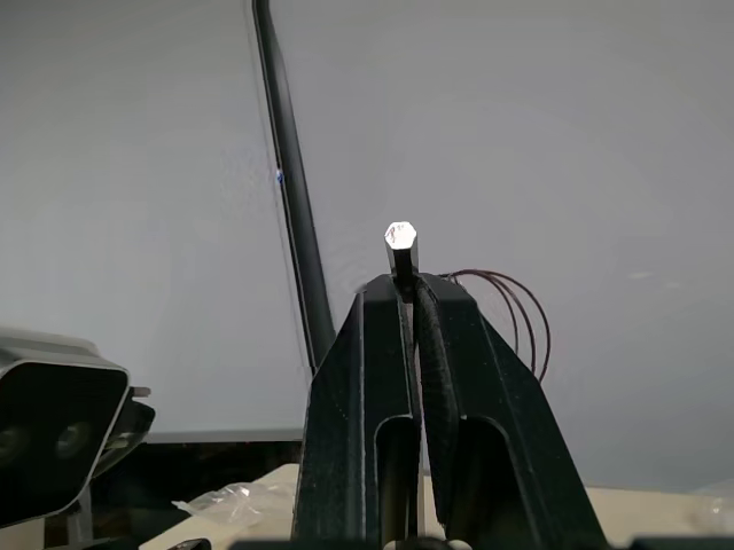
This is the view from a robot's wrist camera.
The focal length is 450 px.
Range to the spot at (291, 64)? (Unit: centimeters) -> about 81.5 cm
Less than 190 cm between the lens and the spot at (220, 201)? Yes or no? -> yes
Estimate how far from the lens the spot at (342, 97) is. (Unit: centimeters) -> about 79.2 cm
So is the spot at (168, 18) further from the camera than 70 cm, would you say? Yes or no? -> yes
